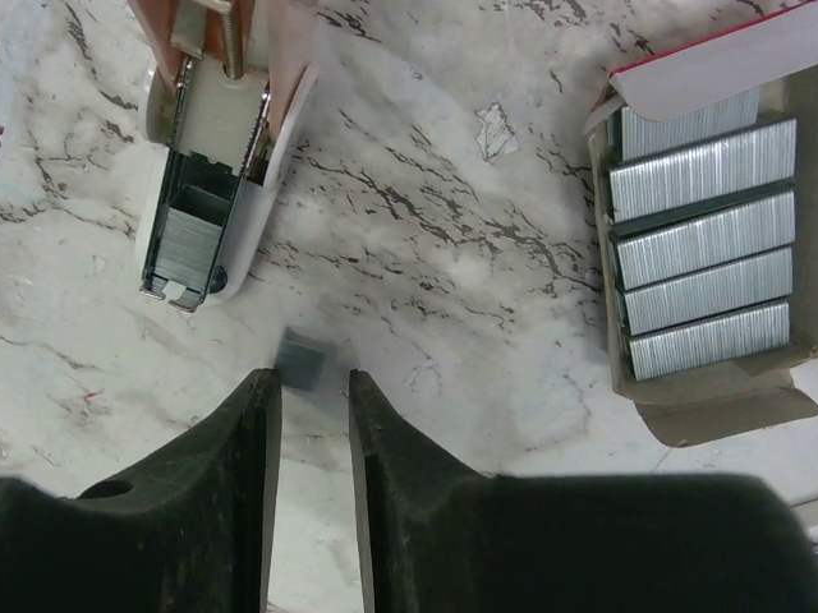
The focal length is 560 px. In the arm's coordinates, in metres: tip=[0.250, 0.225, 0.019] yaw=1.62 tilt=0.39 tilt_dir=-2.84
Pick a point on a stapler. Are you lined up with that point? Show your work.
Stapler: pixel (229, 79)
Spot straight below the gripper: (316, 368)
Offset right in the picture ≈ -0.010 m
Offset up in the picture ≈ 0.078 m
Picture right, in the arm's axes = (cos(yaw), sin(yaw)) = (cos(1.62), sin(1.62)) = (-0.049, 0.999)
Picture up, in the arm's axes = (-sin(yaw), cos(yaw)) = (-0.999, -0.049)
Move = offset right × picture right + offset up × picture up = -0.010 × (-0.049, 0.999) + 0.078 × (-0.999, -0.049) = (-0.077, -0.014) m
Goal = tip + move = (0.250, 0.225) + (-0.077, -0.014) = (0.173, 0.211) m
Length of the move = √((-0.077)² + (-0.014)²) = 0.078 m
Lined up (within 0.02 m)? 0.078 ≥ 0.02, so no
